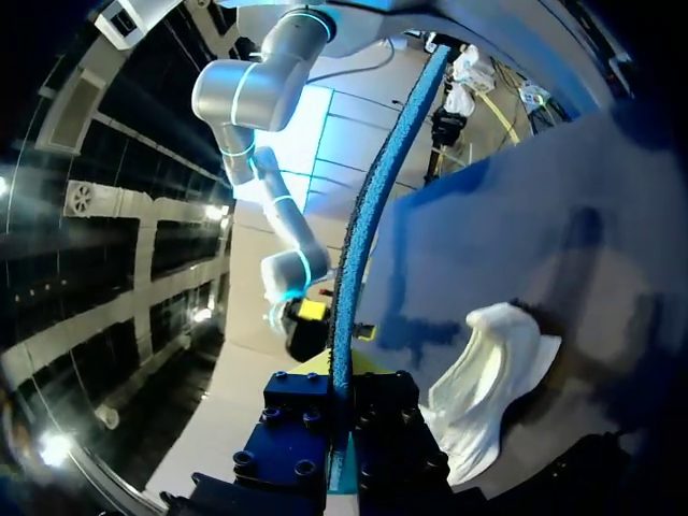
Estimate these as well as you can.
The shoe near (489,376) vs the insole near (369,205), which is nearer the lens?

insole

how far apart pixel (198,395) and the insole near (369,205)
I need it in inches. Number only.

246.2

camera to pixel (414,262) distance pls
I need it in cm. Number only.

60.9

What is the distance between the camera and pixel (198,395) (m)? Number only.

4.063

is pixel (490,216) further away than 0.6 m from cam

no

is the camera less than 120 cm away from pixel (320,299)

no

